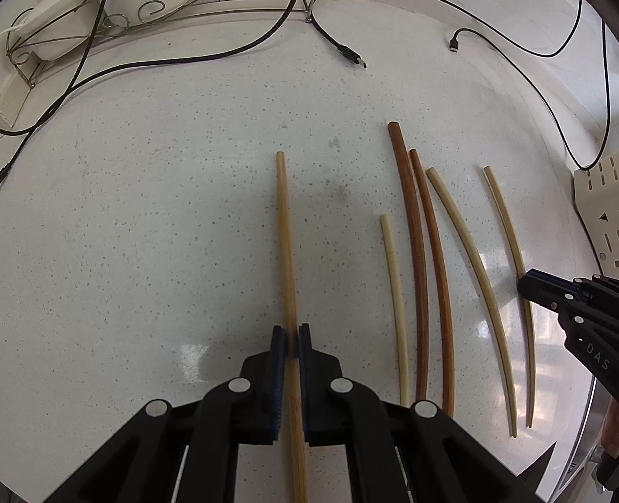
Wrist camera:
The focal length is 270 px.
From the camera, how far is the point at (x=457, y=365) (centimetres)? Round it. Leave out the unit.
14

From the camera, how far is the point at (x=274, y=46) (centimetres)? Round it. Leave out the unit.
16

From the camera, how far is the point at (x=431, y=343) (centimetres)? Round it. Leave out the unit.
14

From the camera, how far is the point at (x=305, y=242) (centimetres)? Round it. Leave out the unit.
14

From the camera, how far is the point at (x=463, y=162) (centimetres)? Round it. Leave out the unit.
17

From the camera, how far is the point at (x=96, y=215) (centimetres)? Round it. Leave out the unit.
12

